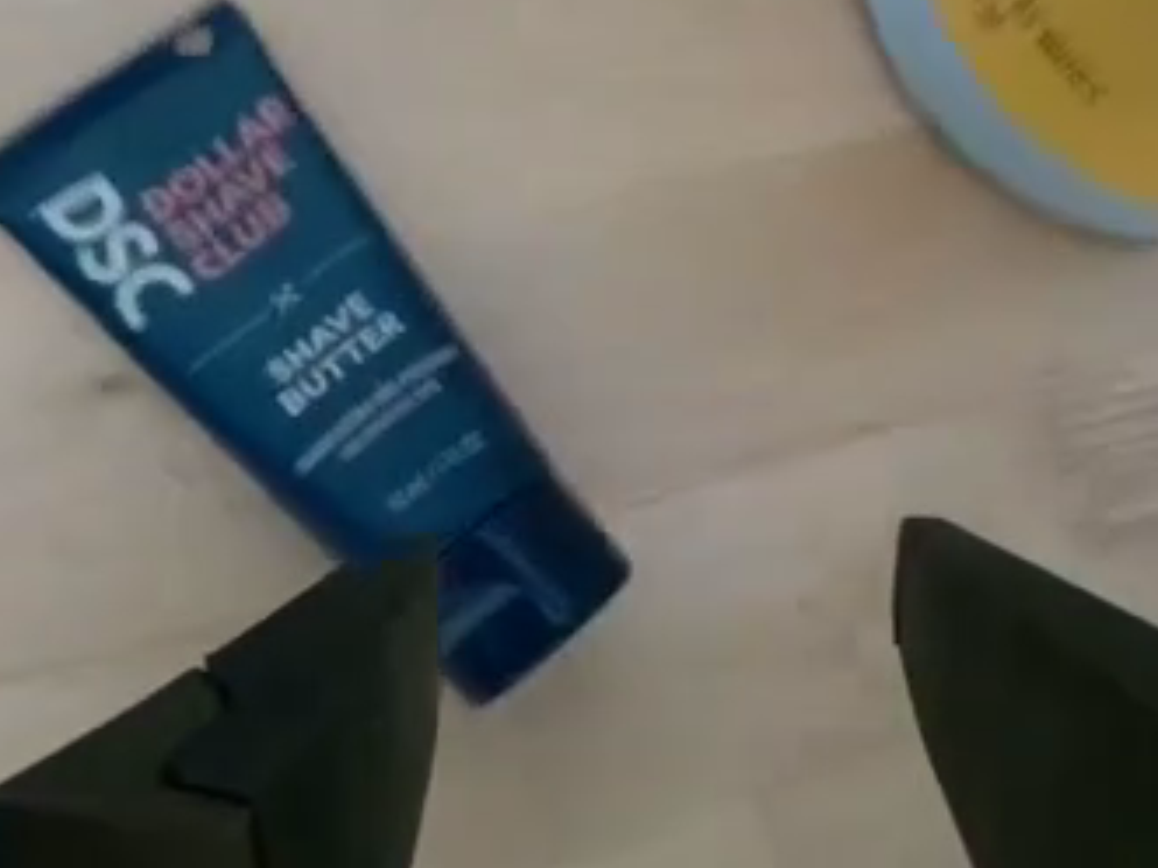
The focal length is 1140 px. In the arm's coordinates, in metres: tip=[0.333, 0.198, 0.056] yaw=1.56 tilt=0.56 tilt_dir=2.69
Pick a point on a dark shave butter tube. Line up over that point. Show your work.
Dark shave butter tube: at (173, 190)
Where the gripper would land: (569, 554)
Error right in the image ≈ -0.051 m
Error up in the image ≈ 0.047 m
Image right, in the arm's axes = (cos(yaw), sin(yaw)) = (cos(1.56), sin(1.56)) = (0.011, 1.000)
Image up, in the arm's axes = (-sin(yaw), cos(yaw)) = (-1.000, 0.011)
Move = error right × image right + error up × image up = -0.051 × (0.011, 1.000) + 0.047 × (-1.000, 0.011) = (-0.048, -0.050) m
Target = tip + move = (0.333, 0.198) + (-0.048, -0.050) = (0.285, 0.148) m
Distance to move = √((-0.048)² + (-0.050)²) = 0.069 m
Lined up already (within 0.02 m)? 0.069 ≥ 0.02, so no
